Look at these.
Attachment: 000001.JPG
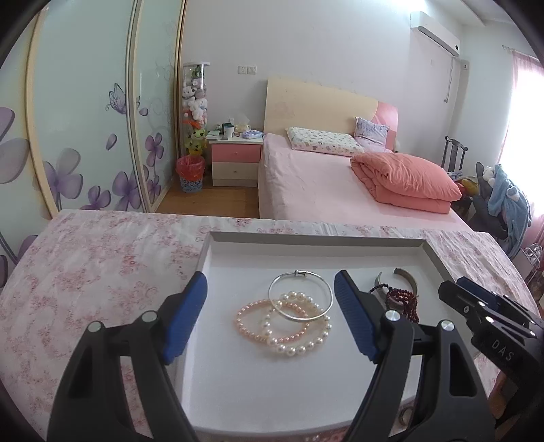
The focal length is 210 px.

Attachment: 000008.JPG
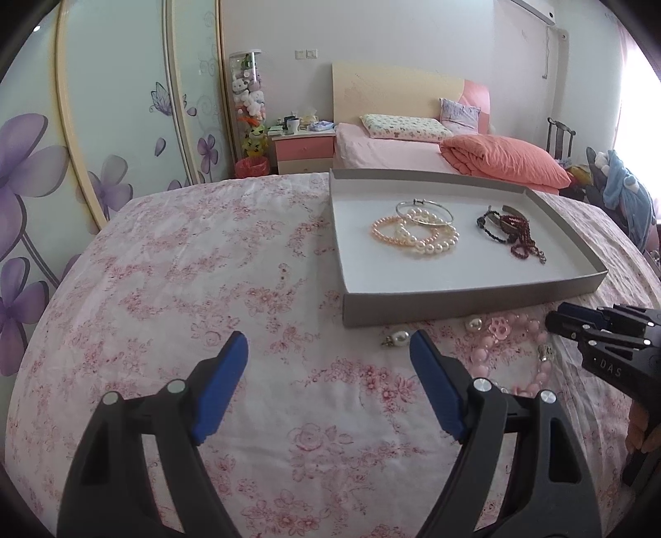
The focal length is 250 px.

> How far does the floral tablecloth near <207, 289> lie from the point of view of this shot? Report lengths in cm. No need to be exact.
20 centimetres
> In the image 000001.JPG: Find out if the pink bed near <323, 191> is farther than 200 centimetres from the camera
No
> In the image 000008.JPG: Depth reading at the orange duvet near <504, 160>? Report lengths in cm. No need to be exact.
92 centimetres
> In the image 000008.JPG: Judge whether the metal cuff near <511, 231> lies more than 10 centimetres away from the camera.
Yes
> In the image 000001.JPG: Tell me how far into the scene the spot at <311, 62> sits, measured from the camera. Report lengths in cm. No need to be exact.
155 centimetres
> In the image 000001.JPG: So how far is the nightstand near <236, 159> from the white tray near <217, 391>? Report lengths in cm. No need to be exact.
179 centimetres
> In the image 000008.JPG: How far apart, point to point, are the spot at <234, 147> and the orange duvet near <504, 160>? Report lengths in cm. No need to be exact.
200 centimetres
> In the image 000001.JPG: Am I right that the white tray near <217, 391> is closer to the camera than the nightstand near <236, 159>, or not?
Yes
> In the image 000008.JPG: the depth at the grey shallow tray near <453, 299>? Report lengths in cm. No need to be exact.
16 centimetres
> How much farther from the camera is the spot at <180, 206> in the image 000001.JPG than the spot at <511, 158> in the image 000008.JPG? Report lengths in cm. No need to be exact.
68 centimetres
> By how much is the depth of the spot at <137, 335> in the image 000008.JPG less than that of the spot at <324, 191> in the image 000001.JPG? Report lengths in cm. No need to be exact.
93 centimetres
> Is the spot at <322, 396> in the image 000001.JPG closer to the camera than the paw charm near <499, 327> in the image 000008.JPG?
Yes
